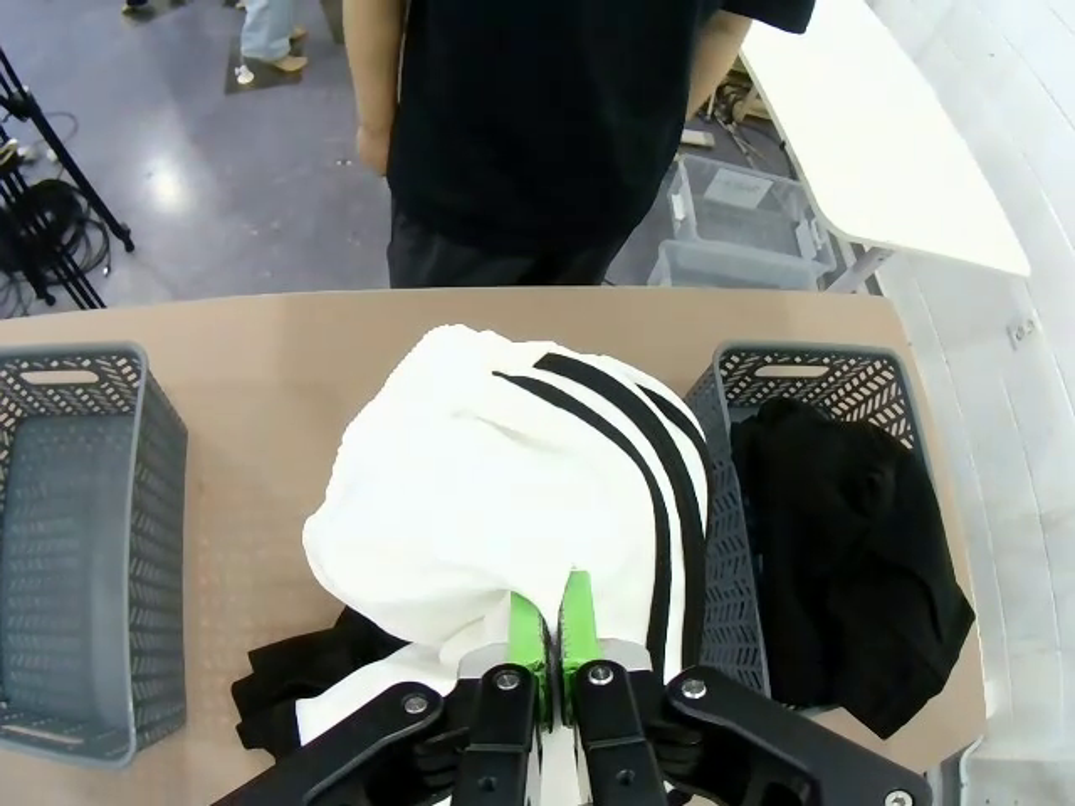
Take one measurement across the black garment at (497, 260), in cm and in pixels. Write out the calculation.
Actual size: about 30.9 cm
Opposite edges: (389, 245), (603, 276)
Apparent size = sqrt((603 - 389)^2 + (276 - 245)^2) = 216 px
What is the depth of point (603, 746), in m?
0.083
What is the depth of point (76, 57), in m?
1.679
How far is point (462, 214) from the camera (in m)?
0.676
